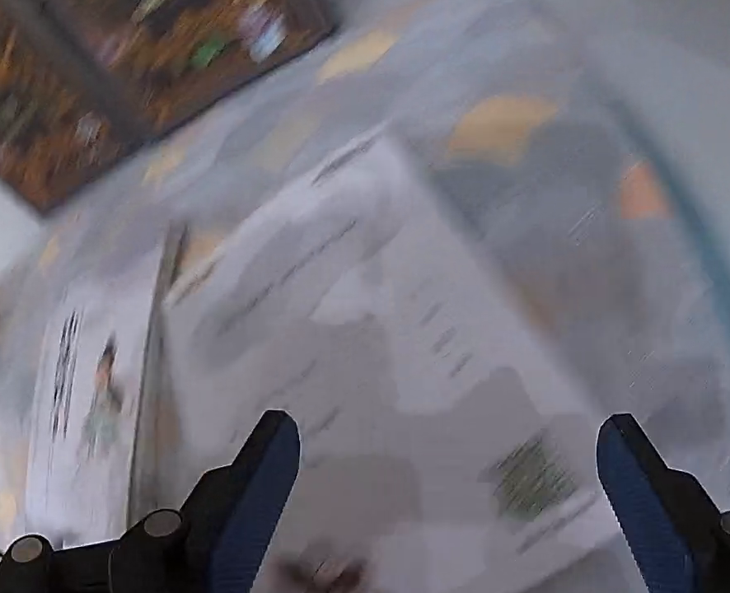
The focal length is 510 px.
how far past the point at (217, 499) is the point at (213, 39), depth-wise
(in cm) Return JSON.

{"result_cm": 26}

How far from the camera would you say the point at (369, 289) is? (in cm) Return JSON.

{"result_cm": 22}

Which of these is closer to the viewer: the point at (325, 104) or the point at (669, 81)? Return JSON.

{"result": "point at (669, 81)"}

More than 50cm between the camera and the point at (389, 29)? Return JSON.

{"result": false}

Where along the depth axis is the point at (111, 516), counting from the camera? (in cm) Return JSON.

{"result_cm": 25}

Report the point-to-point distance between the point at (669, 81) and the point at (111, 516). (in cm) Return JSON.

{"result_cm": 38}

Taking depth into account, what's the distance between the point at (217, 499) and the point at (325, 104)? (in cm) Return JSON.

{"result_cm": 28}

